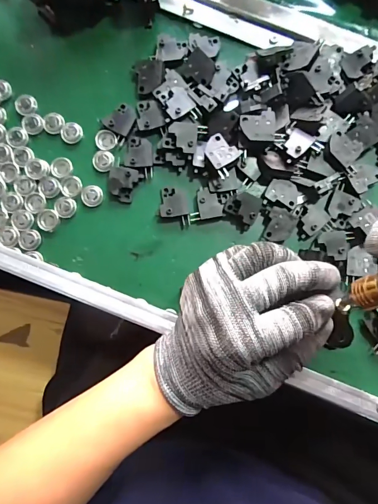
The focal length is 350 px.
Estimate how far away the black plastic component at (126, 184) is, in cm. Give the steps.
Opposite edges: (135, 169), (119, 202)
True size: about 3.1 cm
Size in the image = sqrt((135 - 119)^2 + (202 - 169)^2) = 37 px
Depth = focal length * true size / size in the image = 350 * 3.1 / 37 = 29.3 cm
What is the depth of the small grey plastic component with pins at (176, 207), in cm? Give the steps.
Opposite edges: (182, 190), (182, 227)
True size: about 3.2 cm
Size in the image = 227 - 190 = 37 px
Depth = focal length * true size / size in the image = 350 * 3.2 / 37 = 30.3 cm
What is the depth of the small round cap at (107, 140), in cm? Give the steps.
Opposite edges: (94, 140), (117, 140)
True size: about 2.0 cm
Size in the image = 117 - 94 = 23 px
Depth = focal length * true size / size in the image = 350 * 2.0 / 23 = 30.4 cm
